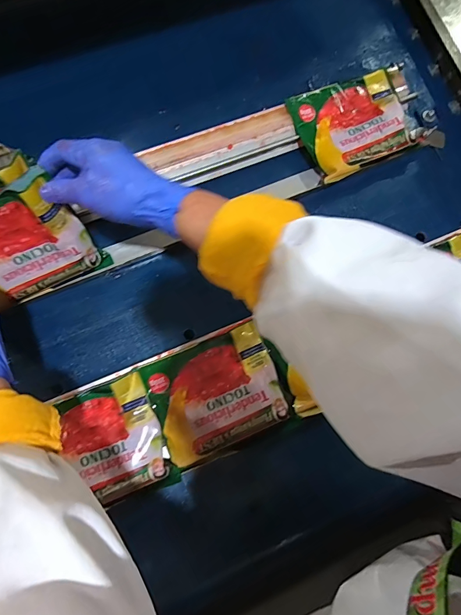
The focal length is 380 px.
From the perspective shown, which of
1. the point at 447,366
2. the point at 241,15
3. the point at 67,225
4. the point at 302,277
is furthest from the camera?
the point at 241,15

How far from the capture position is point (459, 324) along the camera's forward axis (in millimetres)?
201

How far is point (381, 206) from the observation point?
49.2cm

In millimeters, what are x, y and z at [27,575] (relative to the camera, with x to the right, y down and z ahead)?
(-112, 147, 207)

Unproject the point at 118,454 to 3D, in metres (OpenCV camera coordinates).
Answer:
(-0.116, 0.152, 0.389)

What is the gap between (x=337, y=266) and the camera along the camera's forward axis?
23.5 centimetres

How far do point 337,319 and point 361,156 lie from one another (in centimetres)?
32.3

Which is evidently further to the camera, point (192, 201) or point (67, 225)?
point (67, 225)

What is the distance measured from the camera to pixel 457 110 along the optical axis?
1.751 feet

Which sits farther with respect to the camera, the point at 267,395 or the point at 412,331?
the point at 267,395

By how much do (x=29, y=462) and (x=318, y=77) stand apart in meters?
0.556

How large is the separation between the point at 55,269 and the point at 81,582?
11.85 inches

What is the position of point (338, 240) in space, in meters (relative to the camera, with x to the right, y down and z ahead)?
(0.069, -0.042, 0.240)

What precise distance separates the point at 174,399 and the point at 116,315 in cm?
12.0

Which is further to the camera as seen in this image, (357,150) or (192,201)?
(357,150)

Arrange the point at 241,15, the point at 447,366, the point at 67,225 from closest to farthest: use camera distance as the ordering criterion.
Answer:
1. the point at 447,366
2. the point at 67,225
3. the point at 241,15

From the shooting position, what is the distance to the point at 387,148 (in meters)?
0.479

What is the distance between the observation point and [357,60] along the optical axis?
0.533 m

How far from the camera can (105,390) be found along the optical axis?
391 mm

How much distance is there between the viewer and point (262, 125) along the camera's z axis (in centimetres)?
47.8

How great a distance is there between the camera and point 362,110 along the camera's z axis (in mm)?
486

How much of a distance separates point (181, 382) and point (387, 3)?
616 millimetres

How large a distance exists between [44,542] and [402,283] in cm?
25.5
